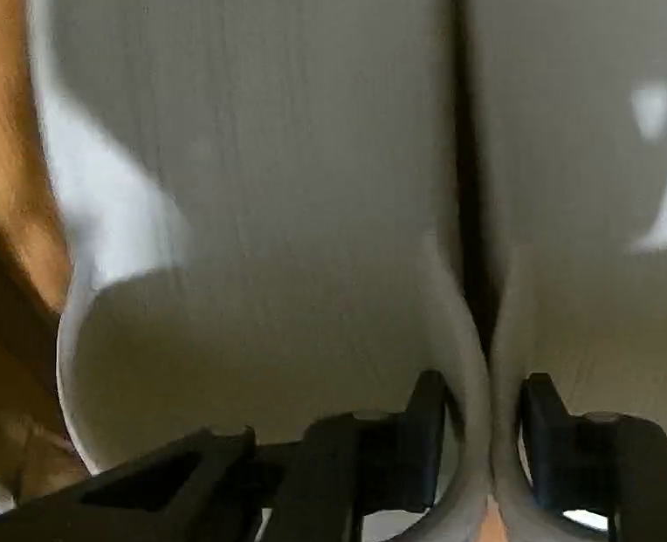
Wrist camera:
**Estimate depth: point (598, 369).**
about 14.8 centimeters

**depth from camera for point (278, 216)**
about 14.1 centimeters

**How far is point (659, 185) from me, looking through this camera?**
about 12.8 centimeters

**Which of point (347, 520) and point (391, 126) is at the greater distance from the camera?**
point (391, 126)

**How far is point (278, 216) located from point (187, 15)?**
about 4.7 centimeters

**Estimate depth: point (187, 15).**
about 12.2 centimeters

